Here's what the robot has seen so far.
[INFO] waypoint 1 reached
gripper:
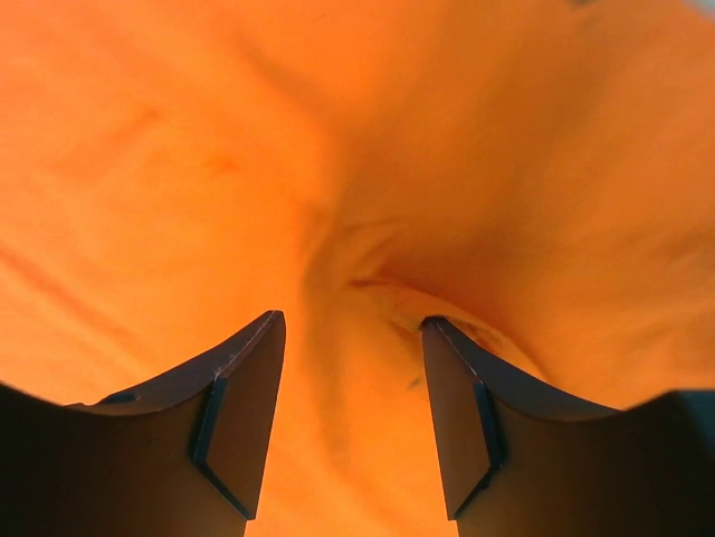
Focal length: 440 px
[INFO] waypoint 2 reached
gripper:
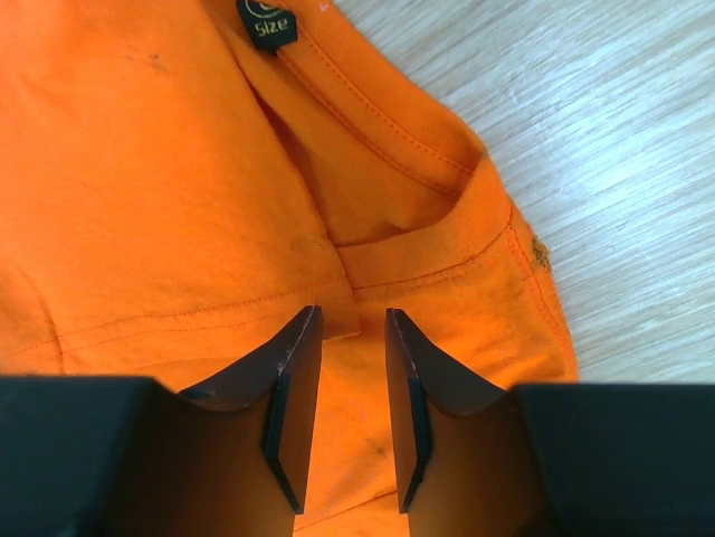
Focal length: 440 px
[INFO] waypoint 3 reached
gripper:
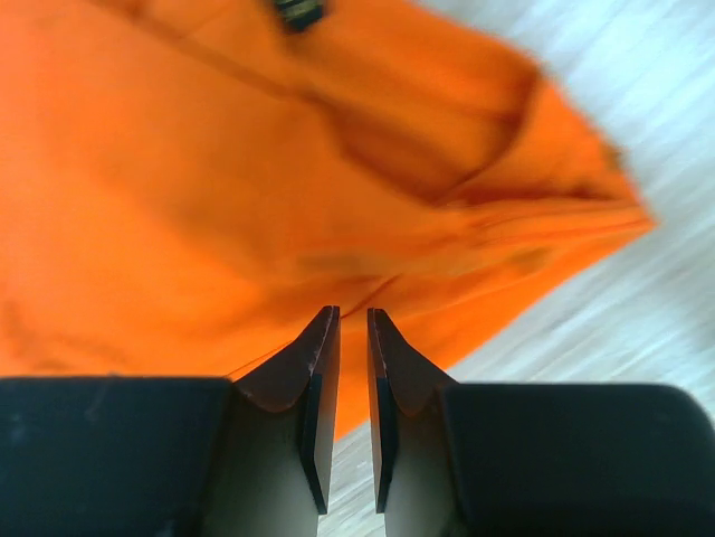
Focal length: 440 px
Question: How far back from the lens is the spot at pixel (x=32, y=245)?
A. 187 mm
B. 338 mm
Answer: A. 187 mm

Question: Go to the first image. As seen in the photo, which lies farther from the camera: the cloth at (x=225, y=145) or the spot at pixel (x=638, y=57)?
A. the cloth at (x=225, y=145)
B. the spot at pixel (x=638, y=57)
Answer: A. the cloth at (x=225, y=145)

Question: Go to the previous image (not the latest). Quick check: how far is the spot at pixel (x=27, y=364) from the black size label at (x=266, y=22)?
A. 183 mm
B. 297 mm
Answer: A. 183 mm

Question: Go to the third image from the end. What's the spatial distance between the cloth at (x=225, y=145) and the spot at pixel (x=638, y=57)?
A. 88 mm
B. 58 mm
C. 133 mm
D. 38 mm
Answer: C. 133 mm

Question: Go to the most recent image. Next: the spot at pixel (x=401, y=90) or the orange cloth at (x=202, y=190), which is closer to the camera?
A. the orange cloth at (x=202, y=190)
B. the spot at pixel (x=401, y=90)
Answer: B. the spot at pixel (x=401, y=90)

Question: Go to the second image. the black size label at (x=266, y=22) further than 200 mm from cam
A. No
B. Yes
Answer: A. No

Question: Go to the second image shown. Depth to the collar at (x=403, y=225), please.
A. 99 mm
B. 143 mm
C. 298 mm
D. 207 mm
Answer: B. 143 mm

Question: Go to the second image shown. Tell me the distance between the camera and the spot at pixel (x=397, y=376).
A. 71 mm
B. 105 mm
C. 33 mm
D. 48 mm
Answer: B. 105 mm

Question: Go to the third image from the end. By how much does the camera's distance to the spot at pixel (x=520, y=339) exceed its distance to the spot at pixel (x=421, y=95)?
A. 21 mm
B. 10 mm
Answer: A. 21 mm

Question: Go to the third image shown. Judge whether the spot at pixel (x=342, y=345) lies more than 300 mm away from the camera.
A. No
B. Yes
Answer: A. No

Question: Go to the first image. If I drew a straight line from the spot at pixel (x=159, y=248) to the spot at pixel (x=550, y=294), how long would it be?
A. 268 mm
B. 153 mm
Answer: B. 153 mm

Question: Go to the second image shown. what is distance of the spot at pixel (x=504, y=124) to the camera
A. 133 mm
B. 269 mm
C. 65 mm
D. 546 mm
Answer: A. 133 mm

